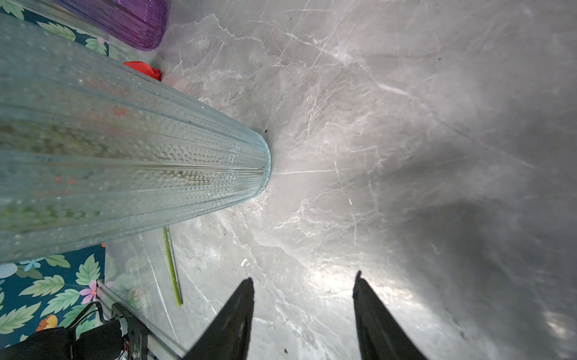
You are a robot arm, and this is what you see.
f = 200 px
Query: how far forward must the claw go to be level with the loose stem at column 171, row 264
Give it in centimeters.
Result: It's 15.8 cm.
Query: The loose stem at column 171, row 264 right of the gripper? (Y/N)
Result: N.
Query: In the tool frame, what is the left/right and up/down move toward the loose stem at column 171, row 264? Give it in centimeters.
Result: Move 19.6 cm left and 16.9 cm down.
